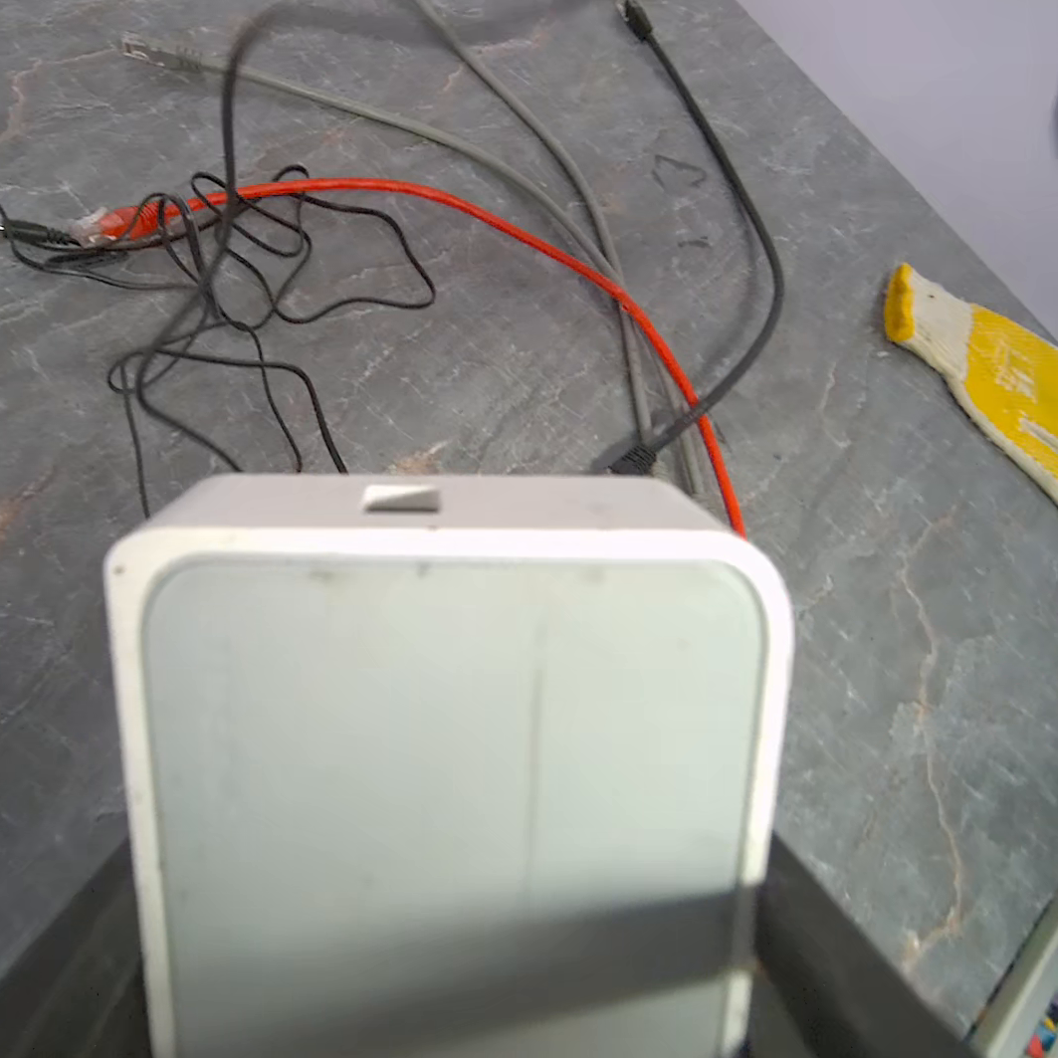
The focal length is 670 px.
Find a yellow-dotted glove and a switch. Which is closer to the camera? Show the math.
Yellow-dotted glove: pixel (1036, 401), depth ~ 45.4 cm
Switch: pixel (449, 751), depth ~ 7.1 cm
Comparison: 7.1 < 45.4
Closer to the camera: switch
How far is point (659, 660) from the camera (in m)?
0.069
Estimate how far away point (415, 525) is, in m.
0.070
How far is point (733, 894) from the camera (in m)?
0.076
